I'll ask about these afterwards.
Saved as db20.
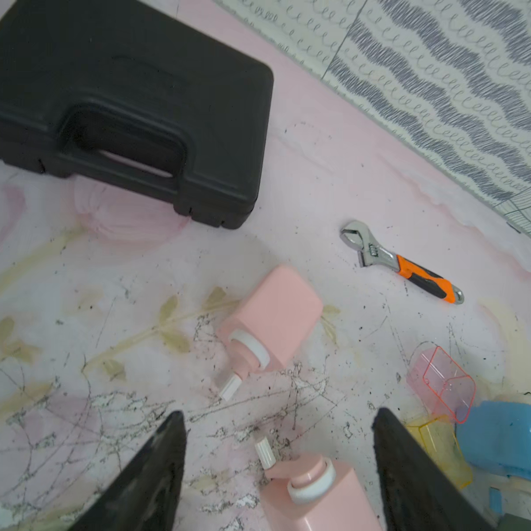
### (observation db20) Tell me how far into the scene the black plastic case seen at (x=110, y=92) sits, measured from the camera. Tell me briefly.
Maybe 24.8 centimetres.

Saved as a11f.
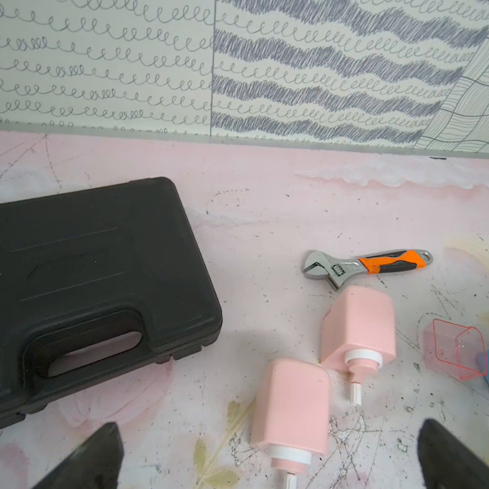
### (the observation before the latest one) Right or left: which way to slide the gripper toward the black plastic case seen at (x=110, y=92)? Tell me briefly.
Going by the photo, left.

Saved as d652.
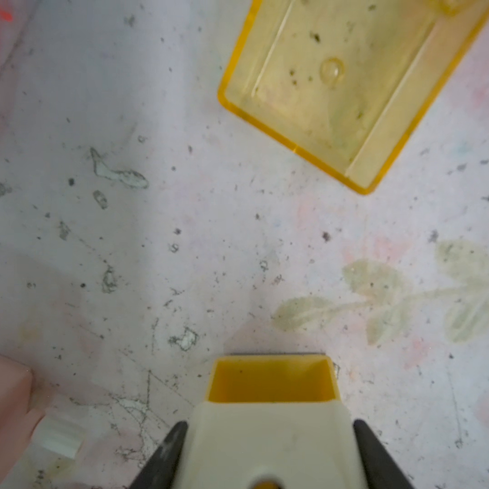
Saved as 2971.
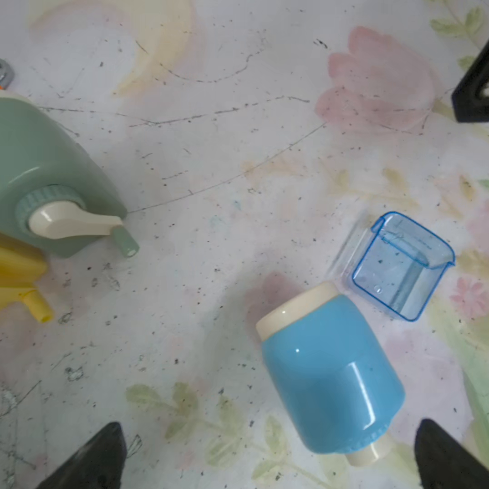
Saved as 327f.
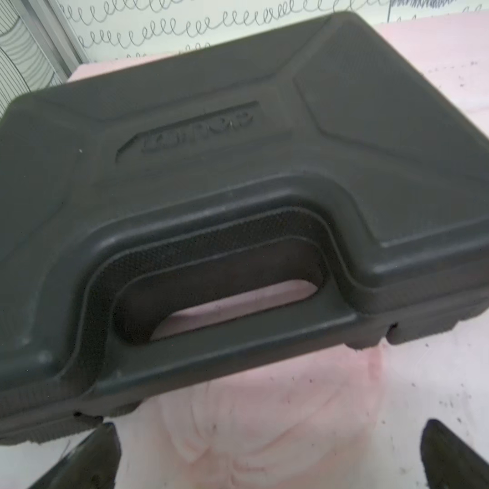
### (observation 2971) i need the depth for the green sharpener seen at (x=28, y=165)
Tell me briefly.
Roughly 16.0 centimetres.

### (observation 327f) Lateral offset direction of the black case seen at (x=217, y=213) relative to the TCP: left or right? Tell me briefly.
From what I can see, left.

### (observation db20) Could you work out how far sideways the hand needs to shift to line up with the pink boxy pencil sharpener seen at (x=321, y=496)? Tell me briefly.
Close to 2.7 centimetres right.

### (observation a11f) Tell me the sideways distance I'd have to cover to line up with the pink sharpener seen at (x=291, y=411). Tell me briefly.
Just about 1.7 centimetres right.

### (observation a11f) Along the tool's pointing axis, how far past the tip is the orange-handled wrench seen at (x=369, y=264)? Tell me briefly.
Something like 31.0 centimetres.

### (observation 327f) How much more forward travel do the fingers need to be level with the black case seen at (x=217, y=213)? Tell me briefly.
4.9 centimetres more.

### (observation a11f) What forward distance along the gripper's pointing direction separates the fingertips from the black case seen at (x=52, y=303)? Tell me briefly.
Approx. 15.7 centimetres.

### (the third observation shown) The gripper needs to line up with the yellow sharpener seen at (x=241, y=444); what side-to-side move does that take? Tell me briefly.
About 0.7 centimetres left.

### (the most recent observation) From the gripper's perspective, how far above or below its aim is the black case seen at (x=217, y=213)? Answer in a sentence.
It's 5.2 centimetres up.

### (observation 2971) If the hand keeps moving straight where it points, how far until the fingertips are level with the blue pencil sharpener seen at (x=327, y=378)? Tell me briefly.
Estimated 3.9 centimetres.

